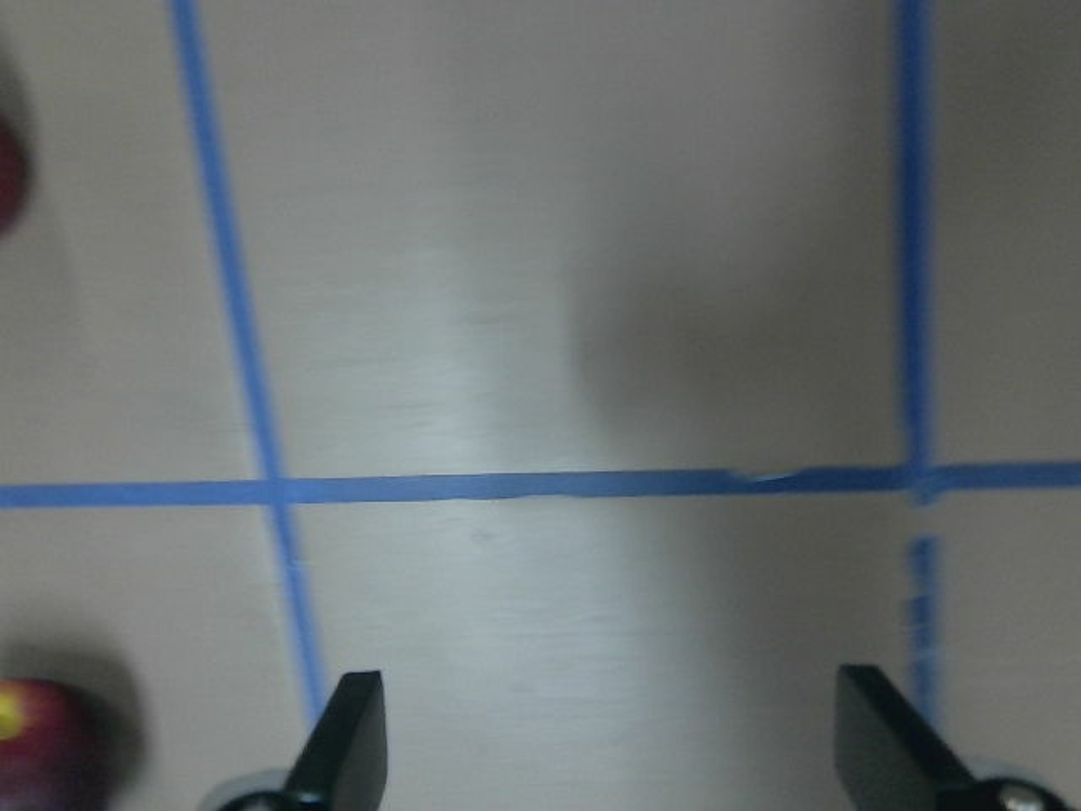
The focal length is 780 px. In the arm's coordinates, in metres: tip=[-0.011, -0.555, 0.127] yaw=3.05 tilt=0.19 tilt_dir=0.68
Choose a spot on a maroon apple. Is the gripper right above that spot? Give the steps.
Maroon apple: at (54, 759)
Going straight down, the gripper lands at: (627, 480)
Gap right in the image ~ -0.236 m
Gap up in the image ~ -0.124 m
Image right, in the arm's axes = (cos(yaw), sin(yaw)) = (cos(3.05), sin(3.05)) = (-0.996, 0.091)
Image up, in the arm's axes = (-sin(yaw), cos(yaw)) = (-0.091, -0.996)
Move = gap right * image right + gap up * image up = -0.236 * (-0.996, 0.091) + (-0.124) * (-0.091, -0.996) = (0.246, 0.102) m
Goal = tip + move = (-0.011, -0.555) + (0.246, 0.102) = (0.235, -0.453) m
Distance to move = sqrt(0.246**2 + 0.102**2) = 0.266 m
Lined up (within 0.02 m)? 0.266 >= 0.02, so no
